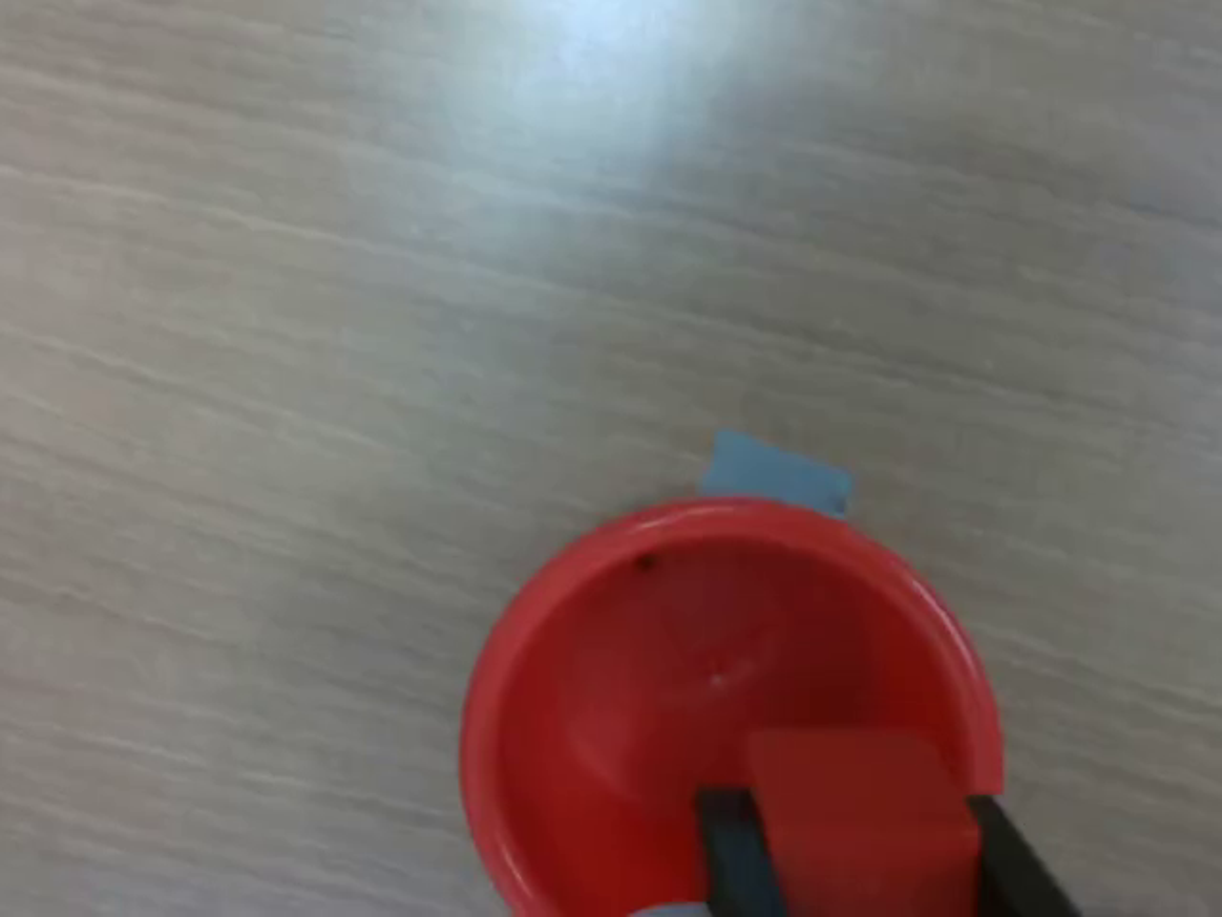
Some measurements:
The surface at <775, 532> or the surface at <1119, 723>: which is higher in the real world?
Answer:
the surface at <775, 532>
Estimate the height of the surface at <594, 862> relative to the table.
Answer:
1.7 inches
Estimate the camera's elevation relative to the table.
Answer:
10.8 inches
